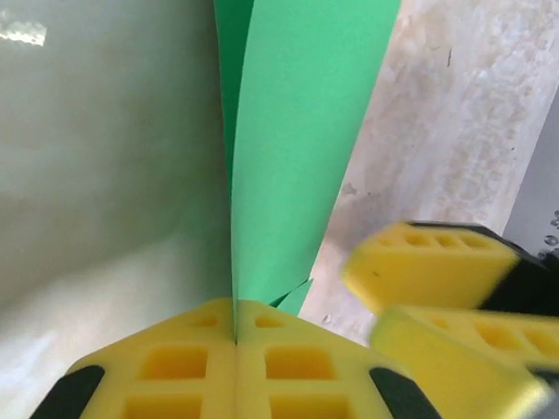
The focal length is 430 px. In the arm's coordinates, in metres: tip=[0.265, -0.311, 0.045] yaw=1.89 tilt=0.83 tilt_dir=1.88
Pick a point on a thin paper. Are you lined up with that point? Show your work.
Thin paper: pixel (301, 108)
Going straight down, the gripper lands at: (150, 258)
Offset right in the picture ≈ 0.043 m
Offset up in the picture ≈ 0.034 m
Picture right, in the arm's axes = (cos(yaw), sin(yaw)) = (cos(1.89), sin(1.89)) = (-0.314, 0.949)
Picture up, in the arm's axes = (-sin(yaw), cos(yaw)) = (-0.949, -0.314)
Move = offset right × picture right + offset up × picture up = 0.043 × (-0.314, 0.949) + 0.034 × (-0.949, -0.314) = (-0.046, 0.030) m
Target = tip + move = (0.265, -0.311) + (-0.046, 0.030) = (0.219, -0.281) m
Length of the move = √((-0.046)² + 0.030²) = 0.055 m
Lined up (within 0.02 m)? 0.055 ≥ 0.02, so no
